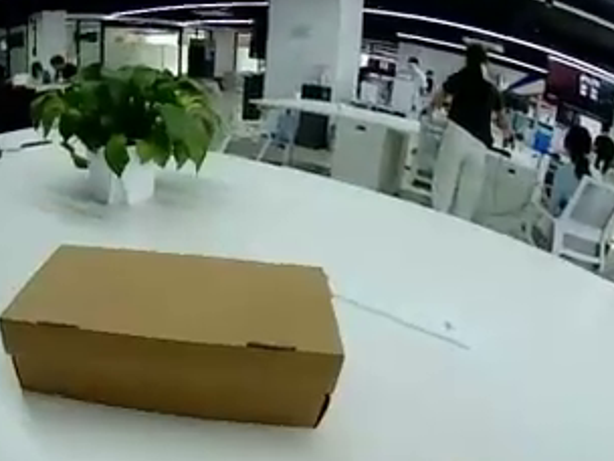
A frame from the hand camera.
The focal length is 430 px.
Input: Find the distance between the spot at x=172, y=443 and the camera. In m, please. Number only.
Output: 0.314
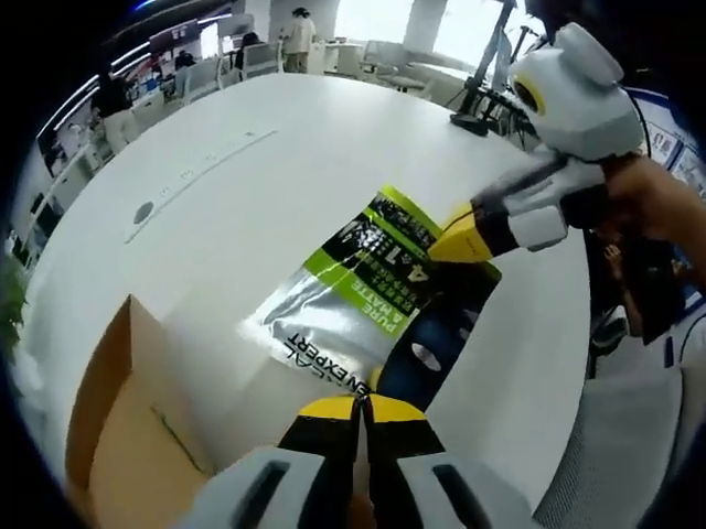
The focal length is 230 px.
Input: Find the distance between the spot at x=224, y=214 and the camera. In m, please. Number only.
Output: 0.208
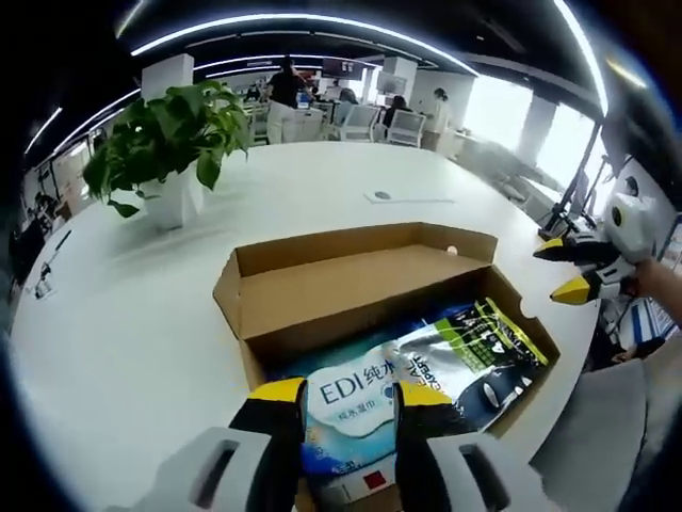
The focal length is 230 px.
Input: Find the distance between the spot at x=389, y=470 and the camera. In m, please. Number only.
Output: 0.134
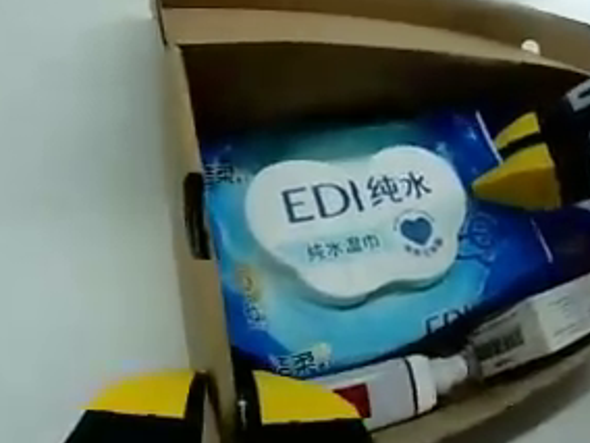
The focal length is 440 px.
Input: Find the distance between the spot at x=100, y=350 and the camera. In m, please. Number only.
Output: 0.178
